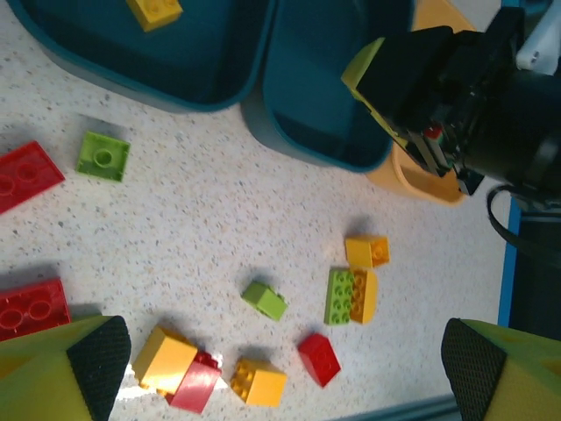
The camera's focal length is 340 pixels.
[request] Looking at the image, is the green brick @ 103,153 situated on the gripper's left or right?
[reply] left
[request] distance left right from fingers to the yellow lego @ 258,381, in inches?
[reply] left: 1.0
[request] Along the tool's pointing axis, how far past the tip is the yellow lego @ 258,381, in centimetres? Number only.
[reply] 14.2
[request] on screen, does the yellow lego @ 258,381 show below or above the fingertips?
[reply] below
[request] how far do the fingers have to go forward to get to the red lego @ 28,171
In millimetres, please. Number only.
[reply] 143
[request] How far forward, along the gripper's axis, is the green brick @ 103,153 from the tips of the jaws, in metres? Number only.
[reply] 0.174
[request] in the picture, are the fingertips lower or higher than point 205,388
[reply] higher
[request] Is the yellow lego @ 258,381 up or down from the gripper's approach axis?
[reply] down
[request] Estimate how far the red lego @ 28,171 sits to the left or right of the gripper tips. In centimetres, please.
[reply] left: 17.3
